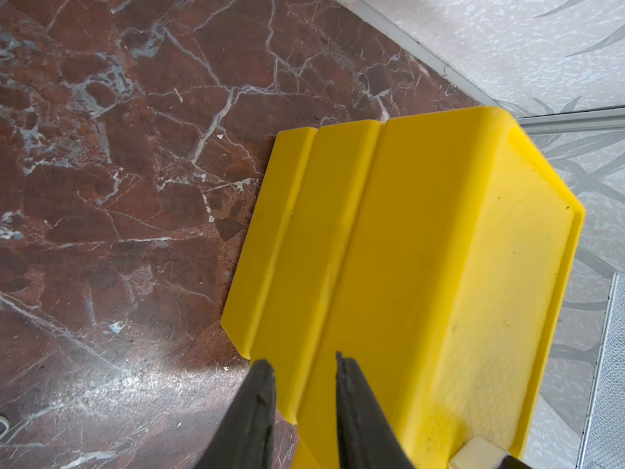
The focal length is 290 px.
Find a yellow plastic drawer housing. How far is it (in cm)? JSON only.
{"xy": [429, 290], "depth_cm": 13.8}
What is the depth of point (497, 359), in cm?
18.8
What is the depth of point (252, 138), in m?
0.31
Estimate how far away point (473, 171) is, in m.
0.14
